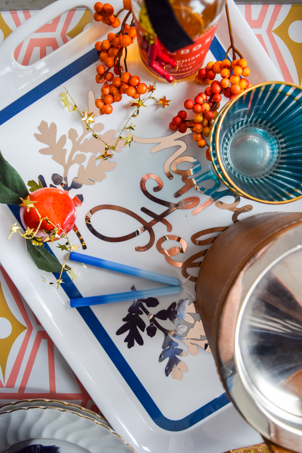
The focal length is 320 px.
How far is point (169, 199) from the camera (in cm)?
31.6
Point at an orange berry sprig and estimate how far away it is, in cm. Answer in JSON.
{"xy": [113, 60], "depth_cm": 29.1}
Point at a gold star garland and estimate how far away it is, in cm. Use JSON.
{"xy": [90, 119], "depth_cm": 29.8}
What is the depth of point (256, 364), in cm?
23.1
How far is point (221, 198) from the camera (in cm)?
31.6
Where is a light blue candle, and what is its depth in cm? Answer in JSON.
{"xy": [123, 269], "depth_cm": 30.9}
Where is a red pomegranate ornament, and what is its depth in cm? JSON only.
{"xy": [50, 210], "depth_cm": 28.3}
